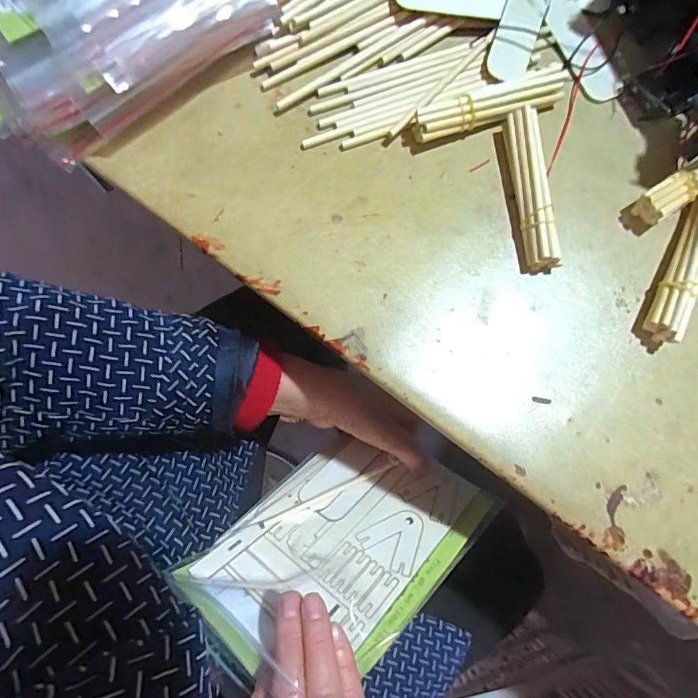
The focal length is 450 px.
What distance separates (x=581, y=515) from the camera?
0.829 feet

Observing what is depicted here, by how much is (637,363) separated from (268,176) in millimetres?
256

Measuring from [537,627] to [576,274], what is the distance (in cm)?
71.1

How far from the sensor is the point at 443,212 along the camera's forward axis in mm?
289

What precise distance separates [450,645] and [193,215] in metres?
0.425

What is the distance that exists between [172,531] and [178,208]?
24.0 cm

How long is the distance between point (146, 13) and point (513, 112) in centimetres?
22.2

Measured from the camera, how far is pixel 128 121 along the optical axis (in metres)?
0.279

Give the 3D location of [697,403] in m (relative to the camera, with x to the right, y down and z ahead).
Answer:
(0.207, 0.033, 0.266)

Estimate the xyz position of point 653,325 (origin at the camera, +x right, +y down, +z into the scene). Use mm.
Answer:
(179, -14, 264)

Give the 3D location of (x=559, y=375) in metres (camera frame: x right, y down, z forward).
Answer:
(0.126, 0.016, 0.268)

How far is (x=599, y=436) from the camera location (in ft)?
0.854

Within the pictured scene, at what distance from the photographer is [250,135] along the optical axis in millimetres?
295

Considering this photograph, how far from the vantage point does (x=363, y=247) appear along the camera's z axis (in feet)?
0.930

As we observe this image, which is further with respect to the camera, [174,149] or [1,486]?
[174,149]

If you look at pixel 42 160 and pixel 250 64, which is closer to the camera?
pixel 250 64

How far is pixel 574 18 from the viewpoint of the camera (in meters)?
0.316

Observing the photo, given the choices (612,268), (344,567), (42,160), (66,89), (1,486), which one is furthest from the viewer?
(42,160)

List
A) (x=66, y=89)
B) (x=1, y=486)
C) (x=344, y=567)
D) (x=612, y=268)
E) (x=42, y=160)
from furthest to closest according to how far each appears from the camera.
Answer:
(x=42, y=160) > (x=344, y=567) > (x=612, y=268) > (x=66, y=89) > (x=1, y=486)

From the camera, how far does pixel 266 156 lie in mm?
293

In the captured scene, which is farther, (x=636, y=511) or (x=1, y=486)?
(x=636, y=511)

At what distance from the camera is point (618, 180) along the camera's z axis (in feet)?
0.969

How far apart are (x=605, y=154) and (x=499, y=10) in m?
0.123
